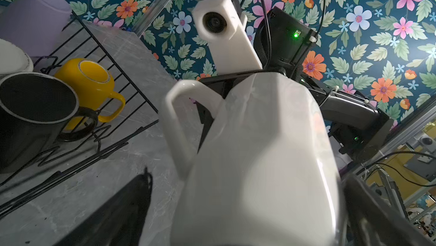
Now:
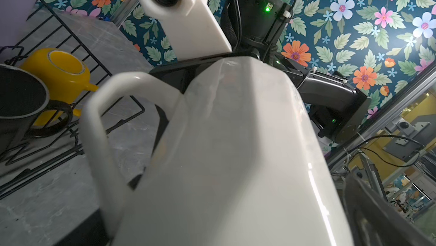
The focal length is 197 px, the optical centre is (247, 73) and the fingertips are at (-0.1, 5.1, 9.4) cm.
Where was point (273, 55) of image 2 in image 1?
[299, 74]
